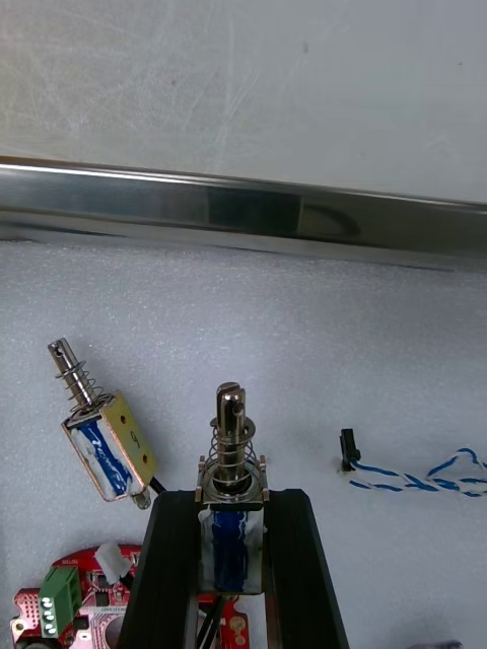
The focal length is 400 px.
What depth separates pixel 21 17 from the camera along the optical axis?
10.8 cm

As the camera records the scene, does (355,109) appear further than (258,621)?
No

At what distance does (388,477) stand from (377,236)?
0.09 m

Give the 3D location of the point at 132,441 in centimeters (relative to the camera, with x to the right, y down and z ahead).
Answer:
(-3.2, 4.0, 12.5)

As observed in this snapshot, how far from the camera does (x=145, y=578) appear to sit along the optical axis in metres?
0.07

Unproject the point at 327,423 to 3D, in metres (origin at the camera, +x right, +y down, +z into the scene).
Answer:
(0.031, 0.036, 0.133)

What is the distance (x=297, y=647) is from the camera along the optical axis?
0.202 feet

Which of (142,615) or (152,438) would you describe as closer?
(142,615)

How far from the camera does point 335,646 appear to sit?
62 millimetres

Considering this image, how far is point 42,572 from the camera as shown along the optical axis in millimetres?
152

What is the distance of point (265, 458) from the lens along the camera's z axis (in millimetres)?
136

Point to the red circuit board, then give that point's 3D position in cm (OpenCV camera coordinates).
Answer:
[63, 613], at (-6.0, 10.5, 13.8)

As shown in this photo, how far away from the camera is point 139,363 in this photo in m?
0.13

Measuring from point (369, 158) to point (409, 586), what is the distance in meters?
0.15

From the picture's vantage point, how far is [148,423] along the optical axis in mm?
135

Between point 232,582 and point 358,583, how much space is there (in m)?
0.08

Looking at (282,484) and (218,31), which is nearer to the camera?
(218,31)

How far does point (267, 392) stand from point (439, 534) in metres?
0.08

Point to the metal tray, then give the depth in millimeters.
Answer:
[245,212], 90 millimeters
